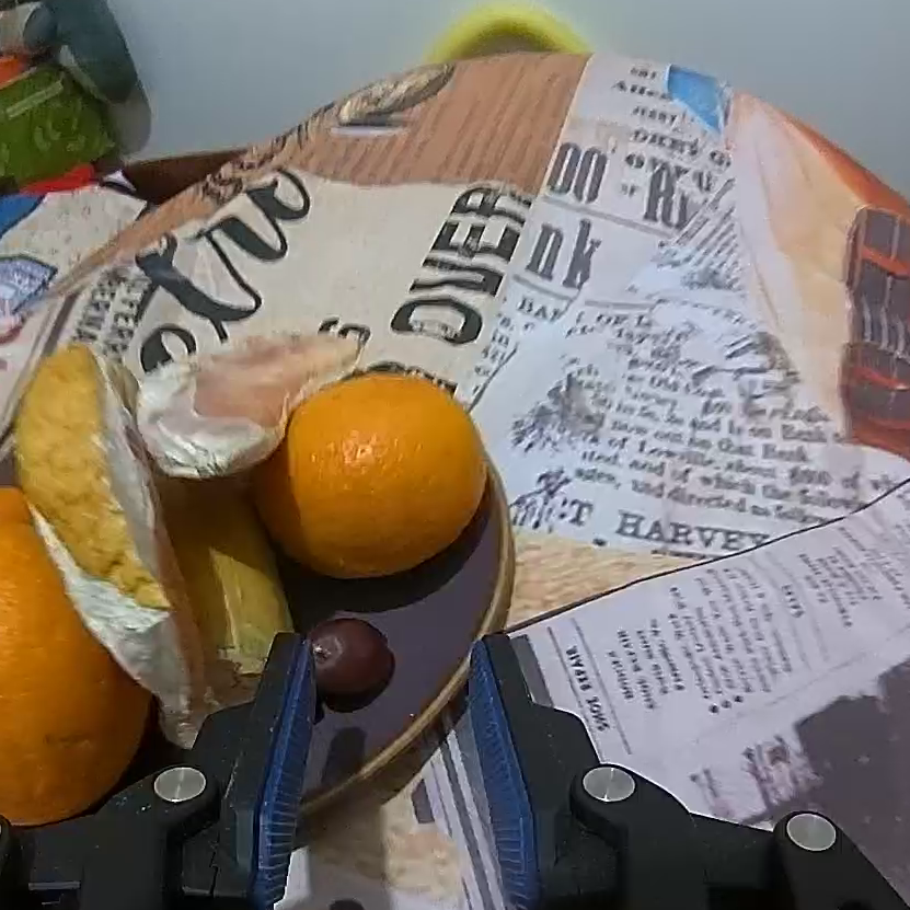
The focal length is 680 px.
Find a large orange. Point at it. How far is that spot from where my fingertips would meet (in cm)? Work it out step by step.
Where the fingertips would meet: pixel (391, 682), depth ≈ 12.9 cm
Large orange: pixel (371, 482), depth ≈ 16.0 cm
Forward = object depth - fingertip depth = 16.0 - 12.9 = 3.1 cm
Right of the fingertips ≈ -0.4 cm
Down from the fingertips ≈ -3.9 cm
Distance = sqrt(forward^2 + right^2 + down^2) = sqrt(3.1^2 + (-0.4)^2 + (-3.9)^2) = 5.0 cm
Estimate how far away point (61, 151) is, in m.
1.304
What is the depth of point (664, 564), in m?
0.178
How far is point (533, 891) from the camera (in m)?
0.067
